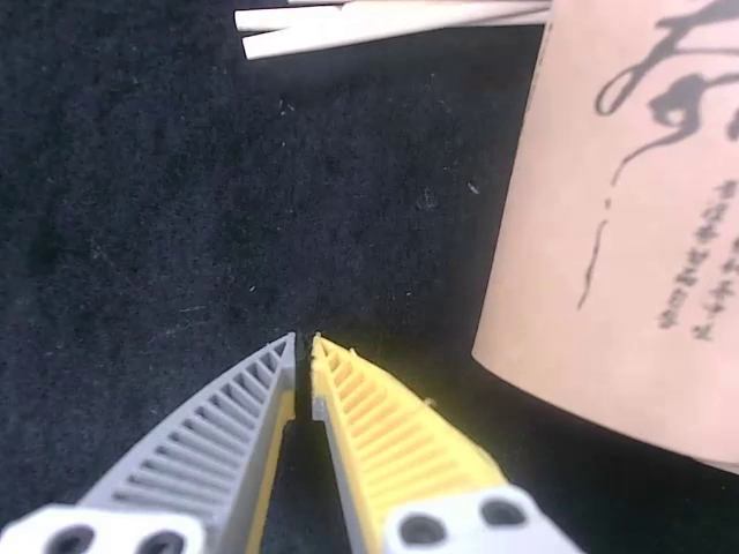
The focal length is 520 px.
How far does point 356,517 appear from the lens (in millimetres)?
86

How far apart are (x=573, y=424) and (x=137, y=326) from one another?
0.115 meters

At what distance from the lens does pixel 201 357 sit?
0.135 metres

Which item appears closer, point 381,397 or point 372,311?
point 381,397

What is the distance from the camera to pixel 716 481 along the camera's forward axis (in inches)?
5.35

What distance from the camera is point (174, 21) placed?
0.453 feet

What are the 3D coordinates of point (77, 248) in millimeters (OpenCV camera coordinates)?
(-71, -6, 136)

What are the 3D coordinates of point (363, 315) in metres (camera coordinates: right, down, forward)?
(0.002, 0.012, 0.137)

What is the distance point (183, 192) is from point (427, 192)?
64mm

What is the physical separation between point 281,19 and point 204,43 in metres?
0.021

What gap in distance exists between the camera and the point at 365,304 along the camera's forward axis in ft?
0.448

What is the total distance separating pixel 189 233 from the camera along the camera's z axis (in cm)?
13.6

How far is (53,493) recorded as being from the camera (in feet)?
0.437

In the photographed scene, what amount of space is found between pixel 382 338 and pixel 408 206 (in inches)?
1.40

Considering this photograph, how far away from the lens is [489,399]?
136mm

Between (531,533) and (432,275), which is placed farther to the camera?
(432,275)

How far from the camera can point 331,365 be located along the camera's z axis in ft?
0.391

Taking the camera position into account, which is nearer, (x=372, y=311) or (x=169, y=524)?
(x=169, y=524)

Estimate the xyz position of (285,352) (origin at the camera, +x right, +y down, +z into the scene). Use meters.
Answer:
(-0.016, 0.019, 0.119)

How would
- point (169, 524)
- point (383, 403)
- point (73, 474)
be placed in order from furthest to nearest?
1. point (73, 474)
2. point (383, 403)
3. point (169, 524)

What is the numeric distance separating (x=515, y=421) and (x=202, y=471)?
0.271 feet

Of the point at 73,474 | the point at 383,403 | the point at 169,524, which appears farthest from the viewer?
the point at 73,474
